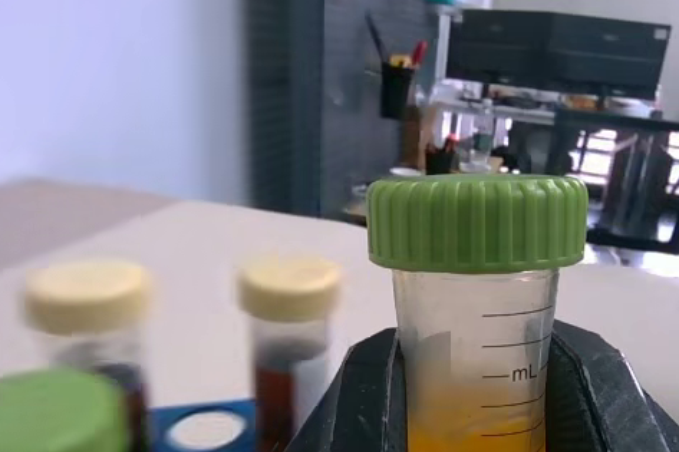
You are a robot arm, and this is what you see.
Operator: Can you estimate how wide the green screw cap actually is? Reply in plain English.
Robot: 1.3 cm wide.
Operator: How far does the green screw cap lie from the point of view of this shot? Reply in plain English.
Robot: I'd say 7.2 cm.
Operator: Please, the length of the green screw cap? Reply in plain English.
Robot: 3.1 cm end to end.
